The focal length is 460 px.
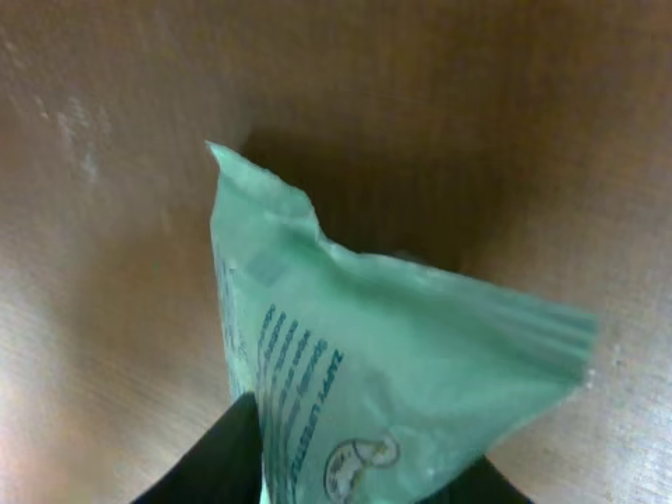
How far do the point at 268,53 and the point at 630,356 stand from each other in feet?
0.309

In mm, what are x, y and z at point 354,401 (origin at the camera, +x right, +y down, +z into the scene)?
(3, 24, 74)

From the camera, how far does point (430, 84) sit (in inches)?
3.31

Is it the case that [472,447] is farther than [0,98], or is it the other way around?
[0,98]

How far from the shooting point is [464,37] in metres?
0.079

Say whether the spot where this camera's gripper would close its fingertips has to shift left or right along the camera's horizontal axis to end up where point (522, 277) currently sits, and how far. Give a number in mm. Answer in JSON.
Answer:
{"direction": "right", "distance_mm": 38}

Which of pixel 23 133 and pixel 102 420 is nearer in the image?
pixel 23 133

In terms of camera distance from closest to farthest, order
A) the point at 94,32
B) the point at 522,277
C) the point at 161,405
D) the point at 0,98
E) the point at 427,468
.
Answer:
the point at 427,468 → the point at 522,277 → the point at 94,32 → the point at 0,98 → the point at 161,405

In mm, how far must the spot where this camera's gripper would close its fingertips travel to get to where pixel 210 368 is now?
58

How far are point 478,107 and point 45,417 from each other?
0.704 ft

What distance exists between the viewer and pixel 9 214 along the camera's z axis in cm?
15.4

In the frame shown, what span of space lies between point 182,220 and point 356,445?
0.077 m

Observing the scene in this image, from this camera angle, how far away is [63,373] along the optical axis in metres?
0.176

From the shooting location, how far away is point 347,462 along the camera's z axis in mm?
73

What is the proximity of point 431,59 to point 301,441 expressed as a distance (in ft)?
0.234

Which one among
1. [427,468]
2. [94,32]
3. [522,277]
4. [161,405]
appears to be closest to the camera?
[427,468]

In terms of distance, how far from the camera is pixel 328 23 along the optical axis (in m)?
0.088

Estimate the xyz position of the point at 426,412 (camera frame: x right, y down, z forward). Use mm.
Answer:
(14, 25, 71)

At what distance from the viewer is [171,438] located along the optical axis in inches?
6.35

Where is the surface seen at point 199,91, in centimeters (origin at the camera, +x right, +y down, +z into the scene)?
(-3.2, -3.7, 10.5)

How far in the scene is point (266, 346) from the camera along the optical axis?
0.278 feet

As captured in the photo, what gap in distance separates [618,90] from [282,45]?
0.062m

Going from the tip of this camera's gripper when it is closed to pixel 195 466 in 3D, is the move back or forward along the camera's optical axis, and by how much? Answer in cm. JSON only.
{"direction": "back", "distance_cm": 3.2}

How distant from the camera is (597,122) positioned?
0.076 m

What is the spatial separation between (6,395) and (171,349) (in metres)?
0.121

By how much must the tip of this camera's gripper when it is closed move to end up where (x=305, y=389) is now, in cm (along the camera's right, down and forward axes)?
(-0.4, -1.1, -1.6)

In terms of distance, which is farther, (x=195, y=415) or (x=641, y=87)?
(x=195, y=415)
